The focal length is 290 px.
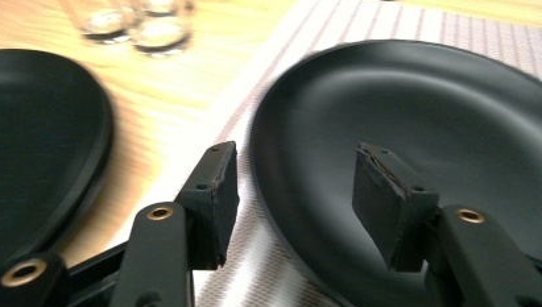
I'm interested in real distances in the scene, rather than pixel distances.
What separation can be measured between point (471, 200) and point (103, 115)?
0.221 metres

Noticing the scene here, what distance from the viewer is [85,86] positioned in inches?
7.55

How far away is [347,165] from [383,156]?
0.096 meters

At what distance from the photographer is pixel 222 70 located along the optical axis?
253mm

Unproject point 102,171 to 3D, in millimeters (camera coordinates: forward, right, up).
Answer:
(152, -90, -10)

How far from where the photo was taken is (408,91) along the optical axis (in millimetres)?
217

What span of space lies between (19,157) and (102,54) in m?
0.139

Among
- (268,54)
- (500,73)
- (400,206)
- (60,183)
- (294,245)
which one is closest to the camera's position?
(400,206)

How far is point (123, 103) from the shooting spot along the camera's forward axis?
0.753 ft

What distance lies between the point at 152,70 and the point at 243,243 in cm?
18.2

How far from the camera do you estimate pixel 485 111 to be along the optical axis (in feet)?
0.654

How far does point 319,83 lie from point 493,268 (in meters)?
0.181

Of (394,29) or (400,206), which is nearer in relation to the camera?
(400,206)

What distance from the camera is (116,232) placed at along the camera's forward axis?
16.2 centimetres

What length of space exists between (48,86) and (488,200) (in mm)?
299

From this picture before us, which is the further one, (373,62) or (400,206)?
(373,62)

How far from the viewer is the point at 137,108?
22.5cm

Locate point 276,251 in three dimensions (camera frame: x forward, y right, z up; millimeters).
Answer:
(154, 3, -53)

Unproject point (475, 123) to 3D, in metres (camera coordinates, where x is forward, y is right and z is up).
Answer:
(0.196, 0.141, 0.021)

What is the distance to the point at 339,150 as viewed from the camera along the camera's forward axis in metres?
0.186

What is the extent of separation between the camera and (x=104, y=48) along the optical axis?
0.280m

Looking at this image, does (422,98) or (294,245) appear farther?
(422,98)

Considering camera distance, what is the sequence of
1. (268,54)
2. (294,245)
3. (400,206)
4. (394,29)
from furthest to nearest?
(394,29) → (268,54) → (294,245) → (400,206)
